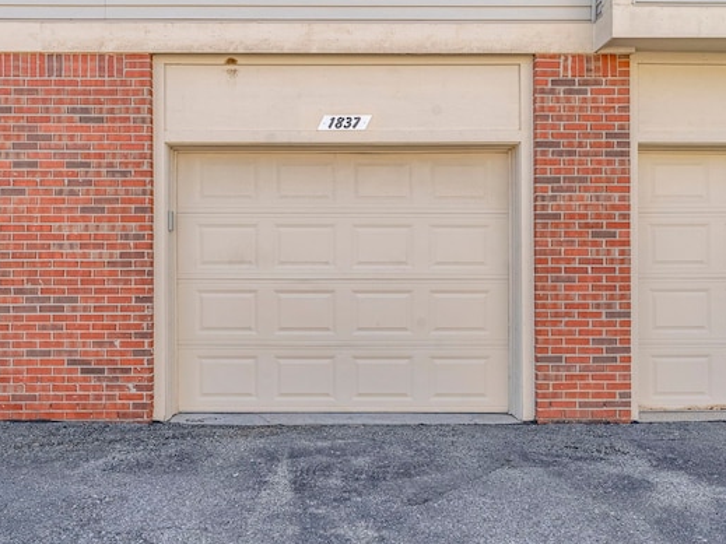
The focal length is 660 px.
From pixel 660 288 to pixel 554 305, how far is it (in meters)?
1.02

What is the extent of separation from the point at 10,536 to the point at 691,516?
3.58 metres

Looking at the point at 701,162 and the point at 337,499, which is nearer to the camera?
the point at 337,499

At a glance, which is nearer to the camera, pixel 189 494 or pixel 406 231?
pixel 189 494

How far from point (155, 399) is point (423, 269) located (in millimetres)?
2494

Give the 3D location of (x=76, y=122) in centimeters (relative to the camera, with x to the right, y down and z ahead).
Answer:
(-235, -122, 535)

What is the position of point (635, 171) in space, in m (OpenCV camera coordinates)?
(2.26, -0.84, 5.52)

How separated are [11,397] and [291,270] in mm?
2513

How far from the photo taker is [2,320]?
5.36 meters

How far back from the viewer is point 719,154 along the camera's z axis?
571cm

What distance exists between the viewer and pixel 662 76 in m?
5.57

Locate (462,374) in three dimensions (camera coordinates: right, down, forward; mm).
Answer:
(856, 881, 5732)

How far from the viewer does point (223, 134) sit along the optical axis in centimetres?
547

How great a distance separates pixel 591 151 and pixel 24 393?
506 cm

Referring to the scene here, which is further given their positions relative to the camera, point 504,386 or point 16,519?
point 504,386

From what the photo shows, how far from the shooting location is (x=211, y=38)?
538 cm

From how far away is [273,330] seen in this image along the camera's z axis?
5696mm

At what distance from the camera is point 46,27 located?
532 cm

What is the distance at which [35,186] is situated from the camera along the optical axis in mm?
5344

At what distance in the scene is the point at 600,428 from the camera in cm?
536

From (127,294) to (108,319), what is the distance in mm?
262
